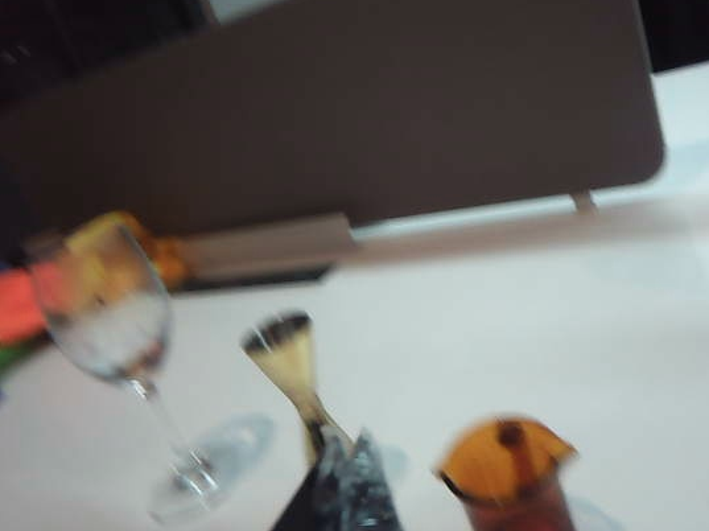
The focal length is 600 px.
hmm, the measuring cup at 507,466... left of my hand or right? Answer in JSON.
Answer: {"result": "right"}
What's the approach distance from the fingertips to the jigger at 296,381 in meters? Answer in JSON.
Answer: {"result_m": 0.194}
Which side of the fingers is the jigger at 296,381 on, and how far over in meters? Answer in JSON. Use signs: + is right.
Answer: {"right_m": -0.062}
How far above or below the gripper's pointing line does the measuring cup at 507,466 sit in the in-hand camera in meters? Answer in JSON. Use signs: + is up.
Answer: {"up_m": -0.193}
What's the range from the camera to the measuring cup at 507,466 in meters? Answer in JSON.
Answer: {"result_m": 0.312}
